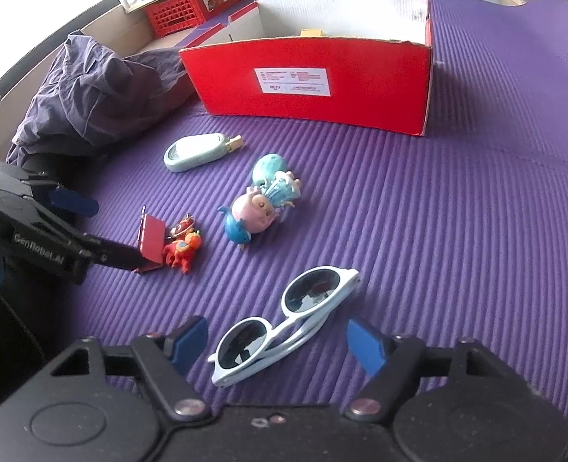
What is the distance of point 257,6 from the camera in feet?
1.275

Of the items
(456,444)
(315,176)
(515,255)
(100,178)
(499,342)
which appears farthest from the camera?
(100,178)

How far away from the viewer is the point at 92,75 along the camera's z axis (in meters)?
0.308

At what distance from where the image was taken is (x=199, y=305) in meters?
0.231

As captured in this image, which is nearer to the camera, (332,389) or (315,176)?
(332,389)

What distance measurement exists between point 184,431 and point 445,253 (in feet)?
0.720

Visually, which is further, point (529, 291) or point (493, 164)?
point (493, 164)

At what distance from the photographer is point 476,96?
304 millimetres

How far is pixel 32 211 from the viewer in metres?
0.140

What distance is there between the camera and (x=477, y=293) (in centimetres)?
18.4

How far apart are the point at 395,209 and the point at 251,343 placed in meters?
0.157

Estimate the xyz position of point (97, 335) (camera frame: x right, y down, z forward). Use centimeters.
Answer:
(-18.2, 9.8, 23.6)

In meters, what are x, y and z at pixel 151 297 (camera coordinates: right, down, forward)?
(-0.120, 0.058, 0.245)

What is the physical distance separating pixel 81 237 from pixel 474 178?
322mm

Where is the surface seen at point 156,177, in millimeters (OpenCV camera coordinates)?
(-155, -68, 337)

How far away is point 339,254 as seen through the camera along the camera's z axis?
22.9cm

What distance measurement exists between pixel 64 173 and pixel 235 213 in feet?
1.043

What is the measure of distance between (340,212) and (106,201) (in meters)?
0.296

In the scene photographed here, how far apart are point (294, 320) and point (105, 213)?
287mm

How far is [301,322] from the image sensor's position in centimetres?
20.2

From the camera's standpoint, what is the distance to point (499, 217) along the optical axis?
0.212 meters

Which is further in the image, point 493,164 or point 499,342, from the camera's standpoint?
point 493,164

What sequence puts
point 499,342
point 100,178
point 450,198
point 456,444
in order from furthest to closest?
point 100,178 → point 450,198 → point 499,342 → point 456,444
